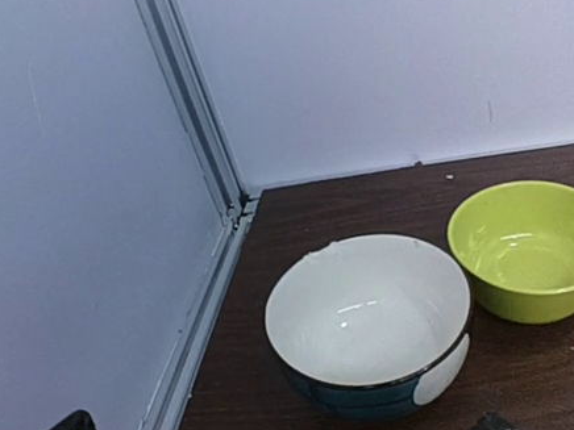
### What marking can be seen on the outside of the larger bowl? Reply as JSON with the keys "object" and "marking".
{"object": "larger bowl", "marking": "pale rounded patch on a dark teal background"}

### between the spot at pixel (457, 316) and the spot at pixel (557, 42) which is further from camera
the spot at pixel (557, 42)

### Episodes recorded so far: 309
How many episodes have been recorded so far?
So far, 309 episodes have been recorded.

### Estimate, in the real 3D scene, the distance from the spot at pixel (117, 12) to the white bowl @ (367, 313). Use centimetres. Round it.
34 cm

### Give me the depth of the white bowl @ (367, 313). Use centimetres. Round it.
27 cm

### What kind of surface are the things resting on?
A dark brown, wood-look surface

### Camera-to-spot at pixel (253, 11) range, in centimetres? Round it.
42 cm

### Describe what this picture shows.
Two empty bowls, one white inside with a dark rim and one yellow-green, sit near the corner of pale panels on a dark surface.

